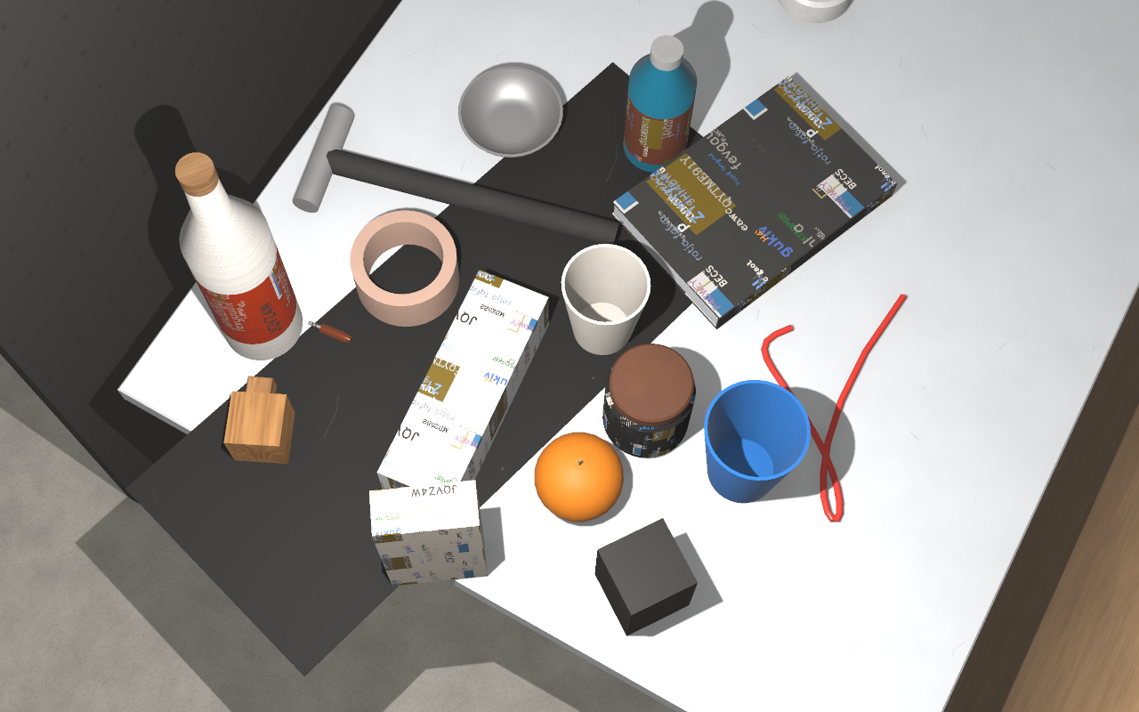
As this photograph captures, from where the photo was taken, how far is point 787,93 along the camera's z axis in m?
1.515

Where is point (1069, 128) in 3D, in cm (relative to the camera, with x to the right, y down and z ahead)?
(51.3, -23.4, 153.4)

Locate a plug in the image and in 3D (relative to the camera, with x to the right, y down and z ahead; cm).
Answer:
[332,332], at (-22.7, -2.3, 142.7)

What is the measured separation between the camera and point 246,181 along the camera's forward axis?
181.4 centimetres

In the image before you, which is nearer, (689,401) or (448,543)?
(448,543)

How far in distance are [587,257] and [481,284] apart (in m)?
0.102

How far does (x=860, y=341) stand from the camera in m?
1.441

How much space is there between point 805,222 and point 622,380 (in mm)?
277

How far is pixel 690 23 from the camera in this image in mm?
1577

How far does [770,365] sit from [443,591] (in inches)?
27.78

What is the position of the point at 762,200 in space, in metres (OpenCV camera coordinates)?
(0.189, -0.153, 1.467)

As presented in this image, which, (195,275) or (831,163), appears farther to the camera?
(831,163)

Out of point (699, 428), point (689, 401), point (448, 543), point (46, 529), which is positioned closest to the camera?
point (448, 543)

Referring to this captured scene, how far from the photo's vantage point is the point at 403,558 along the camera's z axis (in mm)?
1259

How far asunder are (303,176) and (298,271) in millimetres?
95

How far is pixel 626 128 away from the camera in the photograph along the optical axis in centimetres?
147.3

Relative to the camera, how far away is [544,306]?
1.379 meters

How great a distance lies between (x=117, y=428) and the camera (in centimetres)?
181.6

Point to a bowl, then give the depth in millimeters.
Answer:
[510,111], 1527 millimeters
